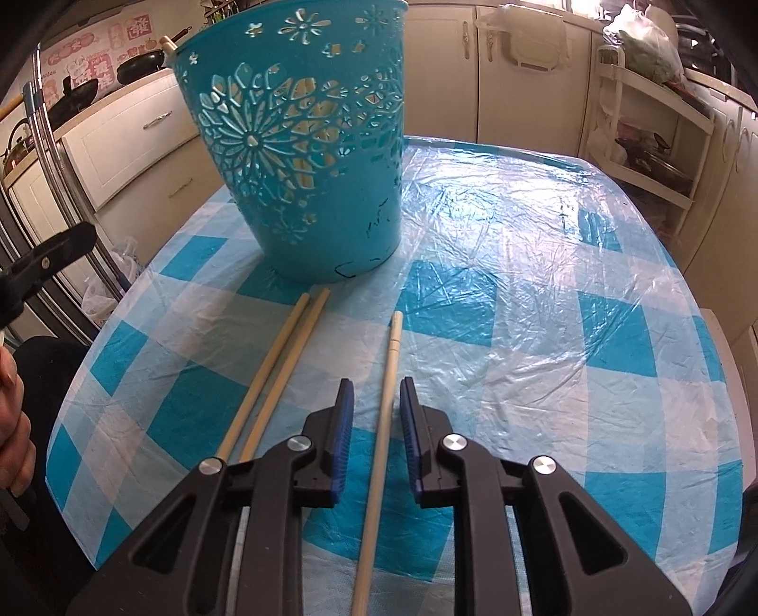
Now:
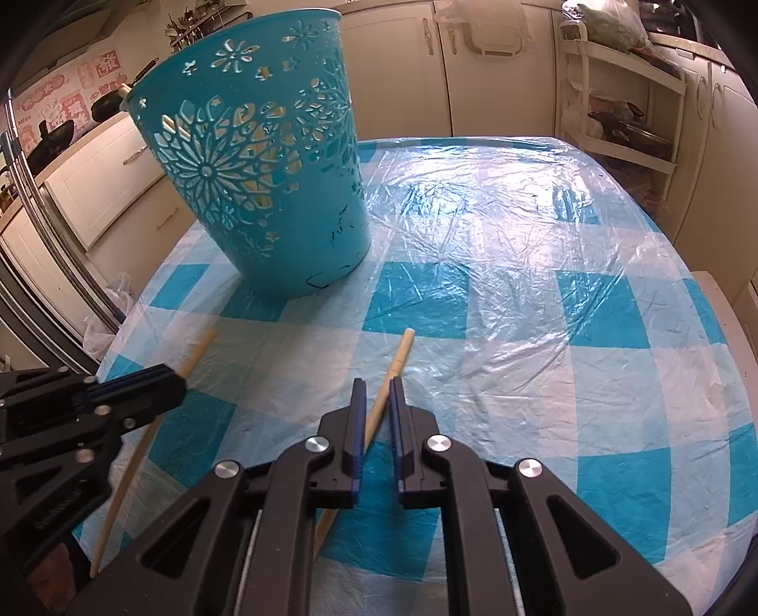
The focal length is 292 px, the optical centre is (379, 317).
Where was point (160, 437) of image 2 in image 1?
[162, 413]
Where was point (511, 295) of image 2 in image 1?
[536, 310]
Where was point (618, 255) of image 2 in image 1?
[636, 284]
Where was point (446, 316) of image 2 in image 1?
[474, 322]
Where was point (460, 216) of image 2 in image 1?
[490, 224]
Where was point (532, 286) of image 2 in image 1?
[556, 304]
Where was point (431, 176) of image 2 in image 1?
[462, 180]
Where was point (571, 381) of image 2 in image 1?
[585, 399]
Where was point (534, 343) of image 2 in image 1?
[554, 359]
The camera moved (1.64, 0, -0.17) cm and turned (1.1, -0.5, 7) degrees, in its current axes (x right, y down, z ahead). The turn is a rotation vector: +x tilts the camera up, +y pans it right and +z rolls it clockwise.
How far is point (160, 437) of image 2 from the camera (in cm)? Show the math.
Same point in image 1: (162, 413)
Lens distortion: too large to triangulate
Depth by eye ≈ 13.0 cm
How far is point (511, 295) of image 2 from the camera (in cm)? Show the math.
Same point in image 1: (536, 310)
Lens distortion: too large to triangulate
Depth by eye ≈ 15.1 cm
